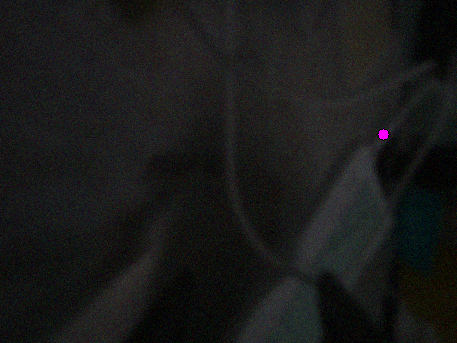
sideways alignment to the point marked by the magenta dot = 76 mm right
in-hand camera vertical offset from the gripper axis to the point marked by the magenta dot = 49 mm up
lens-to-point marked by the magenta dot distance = 120 mm
